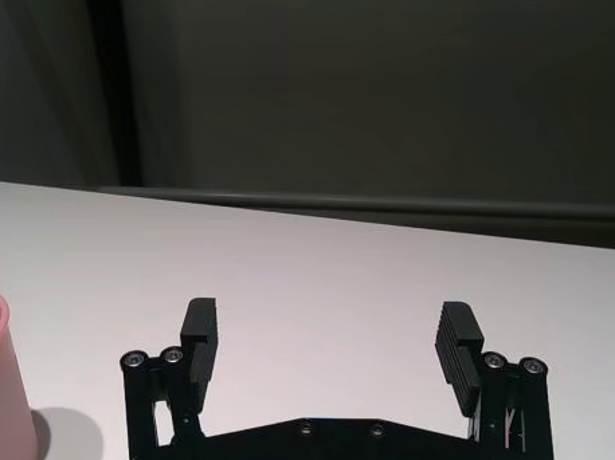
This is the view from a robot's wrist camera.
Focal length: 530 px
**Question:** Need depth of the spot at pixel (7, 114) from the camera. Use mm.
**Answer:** 680 millimetres.

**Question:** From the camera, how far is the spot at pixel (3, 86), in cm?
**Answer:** 67.0 centimetres.

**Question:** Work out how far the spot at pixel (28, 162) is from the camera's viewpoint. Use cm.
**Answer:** 73.0 centimetres.

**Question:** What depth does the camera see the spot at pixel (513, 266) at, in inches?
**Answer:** 15.9 inches.

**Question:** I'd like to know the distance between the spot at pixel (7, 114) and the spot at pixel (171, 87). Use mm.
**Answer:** 299 millimetres.

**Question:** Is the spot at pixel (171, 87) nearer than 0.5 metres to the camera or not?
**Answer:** No.

